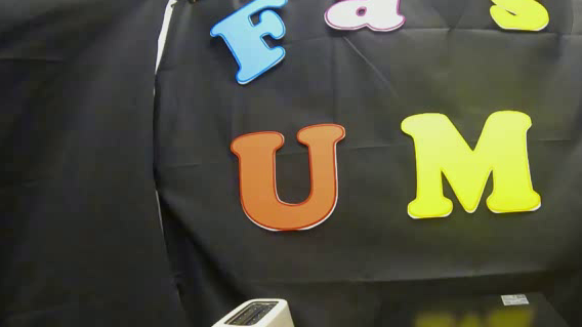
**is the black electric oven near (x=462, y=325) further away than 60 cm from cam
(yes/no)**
no

